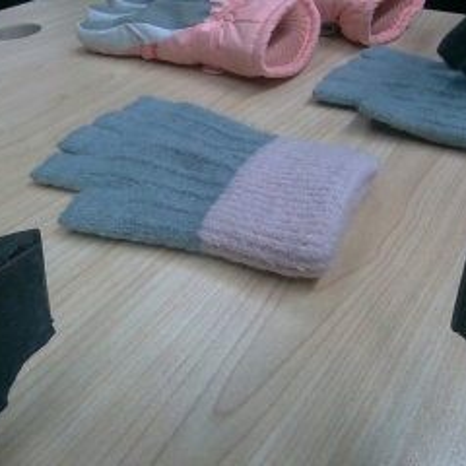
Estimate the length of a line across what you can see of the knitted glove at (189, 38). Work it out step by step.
Actual size ≈ 18.6 cm
Edge pixels: (80, 38), (315, 38)
Apparent size = 315 − 80 = 235 px
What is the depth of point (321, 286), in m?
0.160
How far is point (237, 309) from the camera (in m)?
0.153
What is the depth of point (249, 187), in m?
0.181
